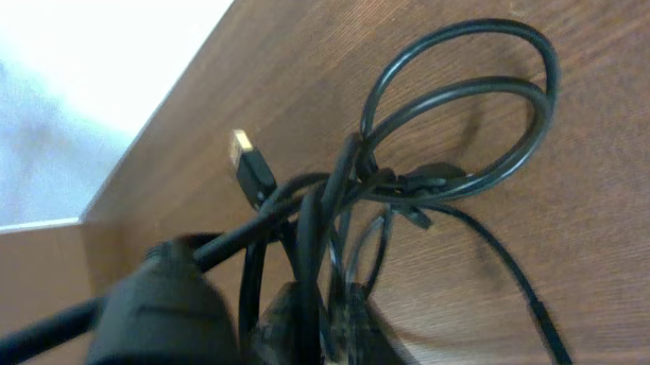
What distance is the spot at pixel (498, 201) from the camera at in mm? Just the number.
205
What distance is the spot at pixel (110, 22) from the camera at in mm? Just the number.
344
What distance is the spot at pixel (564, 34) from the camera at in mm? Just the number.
180
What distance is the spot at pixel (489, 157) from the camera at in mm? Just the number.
208
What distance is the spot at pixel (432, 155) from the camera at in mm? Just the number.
231
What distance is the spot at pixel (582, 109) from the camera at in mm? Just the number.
177
